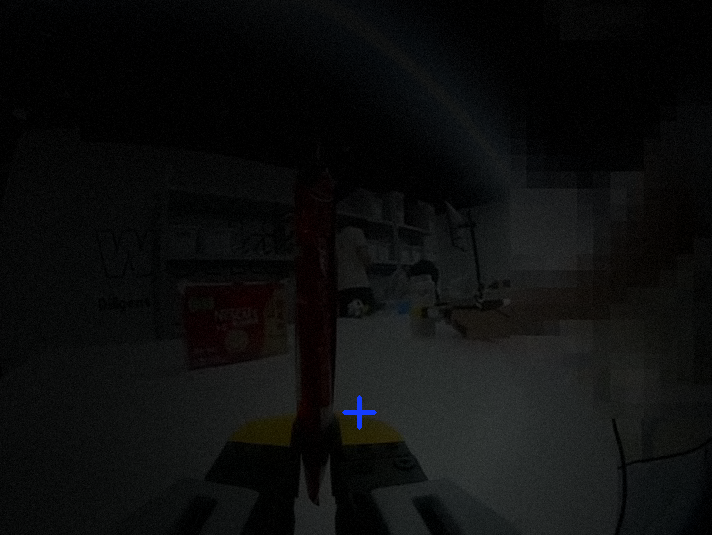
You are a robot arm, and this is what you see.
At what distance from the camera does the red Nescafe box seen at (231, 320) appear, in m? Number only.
0.54

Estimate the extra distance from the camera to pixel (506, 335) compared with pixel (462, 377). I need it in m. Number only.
0.20

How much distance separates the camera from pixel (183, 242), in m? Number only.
1.92

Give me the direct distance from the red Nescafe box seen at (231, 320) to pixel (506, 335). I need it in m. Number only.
0.61

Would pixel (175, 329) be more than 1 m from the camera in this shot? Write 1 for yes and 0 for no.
1

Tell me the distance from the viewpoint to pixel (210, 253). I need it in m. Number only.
2.11

